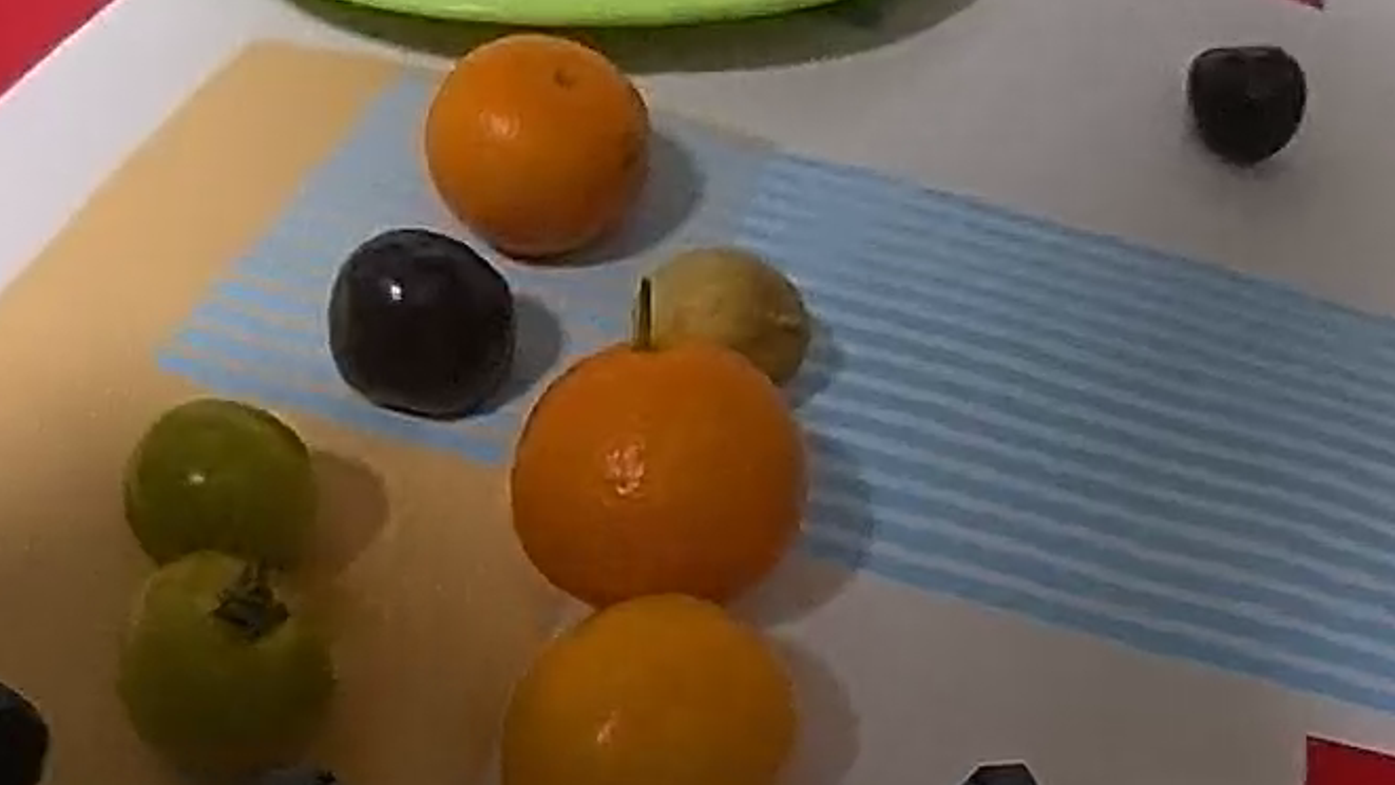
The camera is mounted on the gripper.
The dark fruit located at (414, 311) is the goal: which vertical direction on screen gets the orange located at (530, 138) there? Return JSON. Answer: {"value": "down"}
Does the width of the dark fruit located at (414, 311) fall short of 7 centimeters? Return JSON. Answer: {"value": true}
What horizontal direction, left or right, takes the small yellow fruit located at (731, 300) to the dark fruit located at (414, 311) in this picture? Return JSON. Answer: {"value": "left"}
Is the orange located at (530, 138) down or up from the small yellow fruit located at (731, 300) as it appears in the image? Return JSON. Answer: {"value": "up"}
